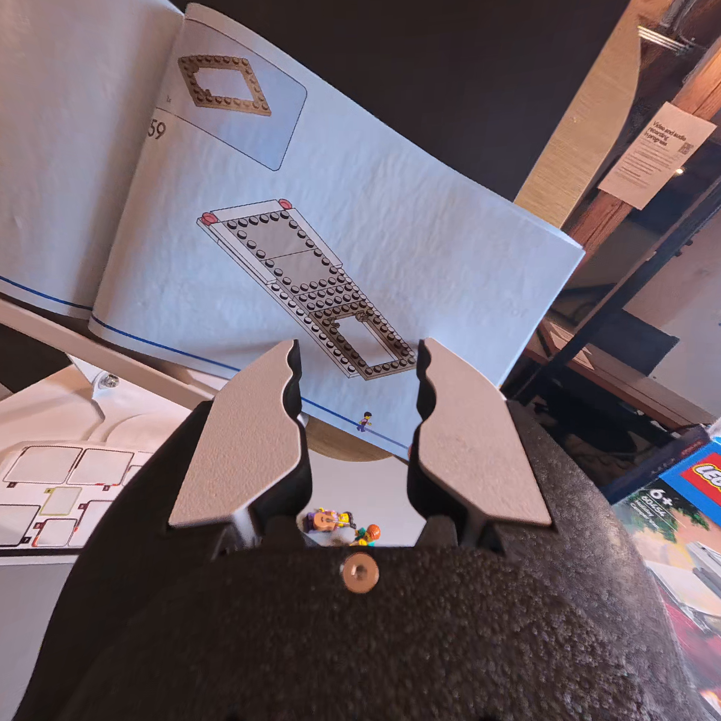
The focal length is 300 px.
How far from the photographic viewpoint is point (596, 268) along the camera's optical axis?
329.6cm

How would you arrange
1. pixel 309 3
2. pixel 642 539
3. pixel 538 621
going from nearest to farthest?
pixel 538 621 → pixel 309 3 → pixel 642 539

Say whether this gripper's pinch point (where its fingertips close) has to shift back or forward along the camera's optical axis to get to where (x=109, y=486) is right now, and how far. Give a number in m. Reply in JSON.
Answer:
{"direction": "forward", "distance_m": 0.079}

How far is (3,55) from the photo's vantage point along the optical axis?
0.386 ft

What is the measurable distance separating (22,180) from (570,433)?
6.932 feet

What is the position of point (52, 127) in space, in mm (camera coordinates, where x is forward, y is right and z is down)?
(121, -123, -93)

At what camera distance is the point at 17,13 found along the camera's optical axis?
0.115 m

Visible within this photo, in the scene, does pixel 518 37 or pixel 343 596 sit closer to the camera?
pixel 343 596

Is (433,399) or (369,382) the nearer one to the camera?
(433,399)

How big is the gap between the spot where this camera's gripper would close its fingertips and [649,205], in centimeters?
481.4

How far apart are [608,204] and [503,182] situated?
7.824 feet

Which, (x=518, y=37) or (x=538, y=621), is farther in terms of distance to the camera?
(x=518, y=37)

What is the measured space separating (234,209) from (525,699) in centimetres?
14.6

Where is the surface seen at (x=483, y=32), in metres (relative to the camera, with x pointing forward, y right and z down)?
(0.113, 0.046, -0.123)

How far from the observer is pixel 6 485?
0.663 feet

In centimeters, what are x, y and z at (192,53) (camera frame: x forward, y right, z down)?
(10.5, -5.9, -10.7)

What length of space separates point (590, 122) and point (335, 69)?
0.105 m

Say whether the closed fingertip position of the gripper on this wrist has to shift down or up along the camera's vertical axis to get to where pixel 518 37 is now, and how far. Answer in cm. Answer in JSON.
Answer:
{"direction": "up", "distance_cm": 11.4}

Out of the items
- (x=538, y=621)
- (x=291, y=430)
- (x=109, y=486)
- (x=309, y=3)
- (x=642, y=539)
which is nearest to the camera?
(x=538, y=621)

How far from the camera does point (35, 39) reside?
116mm

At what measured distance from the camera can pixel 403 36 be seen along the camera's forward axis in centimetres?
11.3

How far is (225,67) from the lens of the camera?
10.5 cm

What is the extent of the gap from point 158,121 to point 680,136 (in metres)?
2.571

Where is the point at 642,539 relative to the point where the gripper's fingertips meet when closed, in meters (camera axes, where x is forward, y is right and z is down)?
(0.120, 0.246, 0.164)

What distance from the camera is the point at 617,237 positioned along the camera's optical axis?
328.4 cm

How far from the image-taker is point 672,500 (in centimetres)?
25.1

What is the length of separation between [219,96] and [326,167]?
4.3cm
